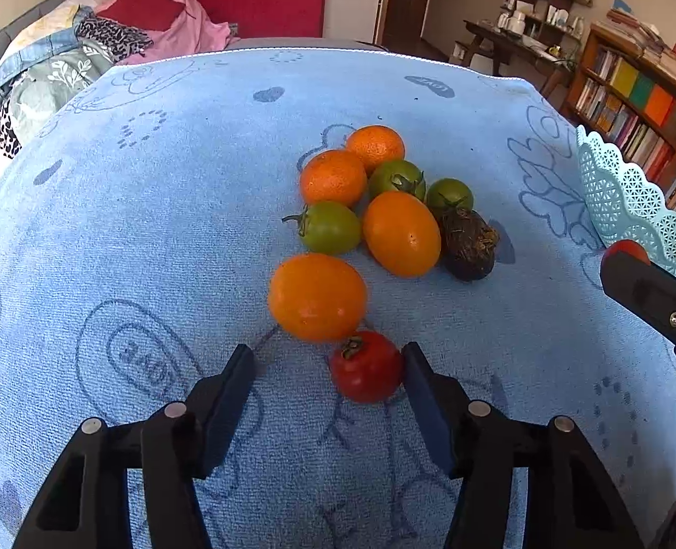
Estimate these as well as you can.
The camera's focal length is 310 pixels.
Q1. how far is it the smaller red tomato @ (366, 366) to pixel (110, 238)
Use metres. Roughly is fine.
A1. 0.16 m or so.

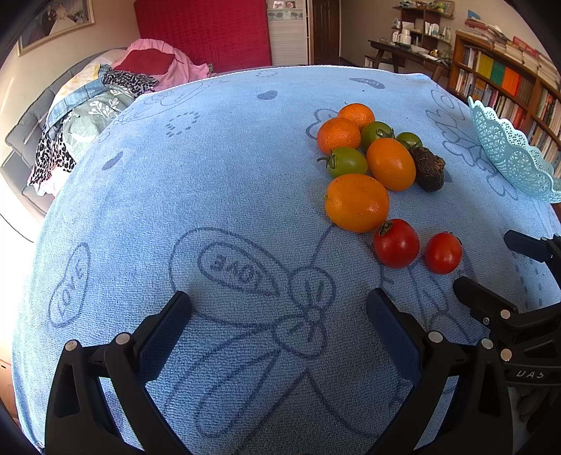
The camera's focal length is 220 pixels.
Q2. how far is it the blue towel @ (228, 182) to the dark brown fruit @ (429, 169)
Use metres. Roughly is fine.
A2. 0.16 m or so.

